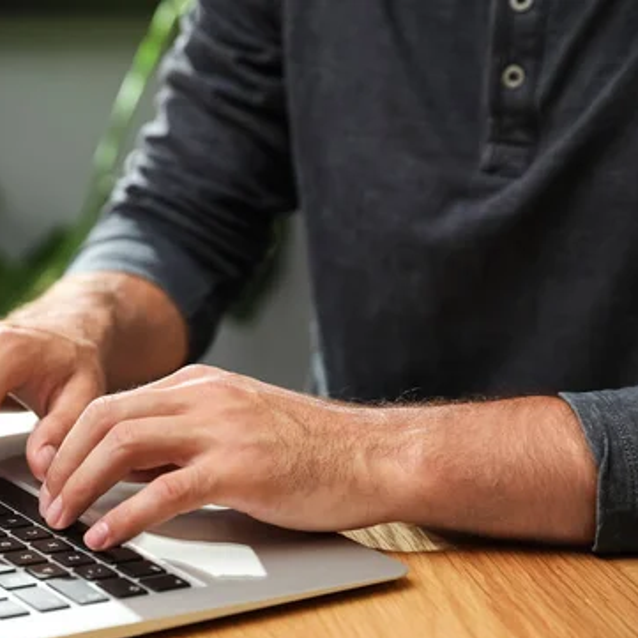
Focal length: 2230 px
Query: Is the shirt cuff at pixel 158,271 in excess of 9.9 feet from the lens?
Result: no
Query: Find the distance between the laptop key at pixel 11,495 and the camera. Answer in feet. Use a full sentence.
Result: Measured from the camera, the laptop key at pixel 11,495 is 3.5 feet away.
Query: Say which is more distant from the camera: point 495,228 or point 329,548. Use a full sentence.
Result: Ranking point 495,228 and point 329,548 by depth, the farther comes out as point 495,228.
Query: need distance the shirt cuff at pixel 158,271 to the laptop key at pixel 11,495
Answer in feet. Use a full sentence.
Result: The distance separating the shirt cuff at pixel 158,271 and the laptop key at pixel 11,495 is roughly 1.5 feet.
